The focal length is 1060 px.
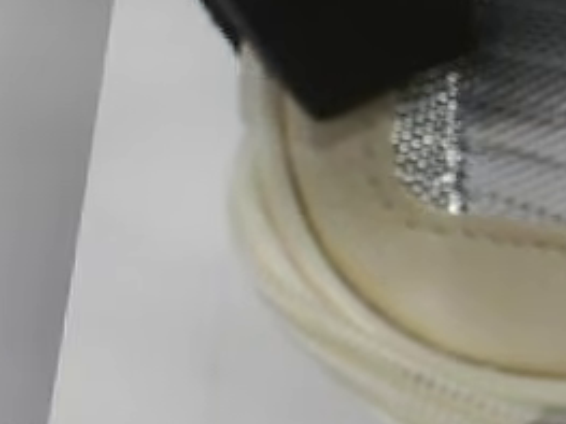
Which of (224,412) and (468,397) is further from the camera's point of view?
(224,412)

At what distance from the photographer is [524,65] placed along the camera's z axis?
0.357 feet

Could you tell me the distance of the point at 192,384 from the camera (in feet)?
1.165

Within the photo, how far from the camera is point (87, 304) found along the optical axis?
0.410 m

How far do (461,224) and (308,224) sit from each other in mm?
18

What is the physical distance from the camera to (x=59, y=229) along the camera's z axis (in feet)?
1.485

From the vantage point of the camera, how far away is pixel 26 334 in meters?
0.445

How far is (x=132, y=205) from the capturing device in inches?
15.56

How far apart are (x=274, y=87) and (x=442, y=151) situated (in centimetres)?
2.0

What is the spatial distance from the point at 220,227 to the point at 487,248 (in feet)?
0.821

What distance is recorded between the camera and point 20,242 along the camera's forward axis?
44.2cm

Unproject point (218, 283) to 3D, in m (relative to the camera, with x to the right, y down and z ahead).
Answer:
(-0.021, 0.024, 0.353)

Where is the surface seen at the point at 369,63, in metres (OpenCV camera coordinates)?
(0.009, -0.016, 0.113)

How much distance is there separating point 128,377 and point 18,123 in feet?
0.397

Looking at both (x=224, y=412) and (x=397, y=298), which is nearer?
(x=397, y=298)

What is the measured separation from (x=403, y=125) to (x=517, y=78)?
14 mm

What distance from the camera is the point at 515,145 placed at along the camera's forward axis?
0.108 m

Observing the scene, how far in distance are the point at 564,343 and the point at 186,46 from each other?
29.7cm

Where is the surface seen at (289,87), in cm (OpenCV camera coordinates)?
(0.1, -1.3, 11.4)

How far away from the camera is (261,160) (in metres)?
0.123
